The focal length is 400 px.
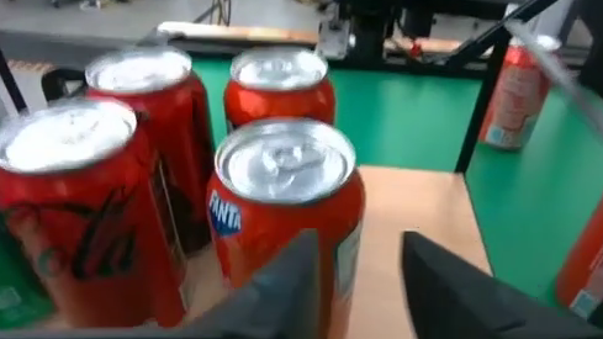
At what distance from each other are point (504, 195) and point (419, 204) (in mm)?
136

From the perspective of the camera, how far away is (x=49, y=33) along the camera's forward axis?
3087 mm

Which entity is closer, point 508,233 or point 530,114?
point 508,233

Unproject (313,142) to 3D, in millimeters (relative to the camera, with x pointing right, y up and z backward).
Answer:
(5, 11, -159)

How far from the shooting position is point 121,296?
0.612 ft

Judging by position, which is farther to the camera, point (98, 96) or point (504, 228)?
point (504, 228)

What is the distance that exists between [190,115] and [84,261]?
0.293ft

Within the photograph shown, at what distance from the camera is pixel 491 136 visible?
0.453m

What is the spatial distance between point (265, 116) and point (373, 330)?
0.442ft

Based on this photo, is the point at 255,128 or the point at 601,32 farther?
the point at 601,32

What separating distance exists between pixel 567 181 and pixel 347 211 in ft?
1.258

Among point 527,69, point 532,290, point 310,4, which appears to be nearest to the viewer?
point 532,290

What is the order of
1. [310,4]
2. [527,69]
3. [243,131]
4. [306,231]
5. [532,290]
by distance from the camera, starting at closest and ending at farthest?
1. [306,231]
2. [243,131]
3. [532,290]
4. [527,69]
5. [310,4]

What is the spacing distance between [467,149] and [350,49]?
360 mm

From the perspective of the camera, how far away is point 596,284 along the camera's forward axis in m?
0.258

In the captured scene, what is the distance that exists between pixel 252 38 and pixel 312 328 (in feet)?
2.240

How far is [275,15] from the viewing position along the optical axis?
332.4 centimetres

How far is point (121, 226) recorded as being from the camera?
16.9 centimetres

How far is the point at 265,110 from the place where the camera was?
0.680ft

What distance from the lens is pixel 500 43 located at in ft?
0.912

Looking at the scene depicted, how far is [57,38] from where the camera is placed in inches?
118.29

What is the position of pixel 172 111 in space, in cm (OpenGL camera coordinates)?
(-6.7, 3.0, -21.1)

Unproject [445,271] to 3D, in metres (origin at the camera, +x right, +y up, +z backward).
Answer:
(0.028, -0.020, -0.076)
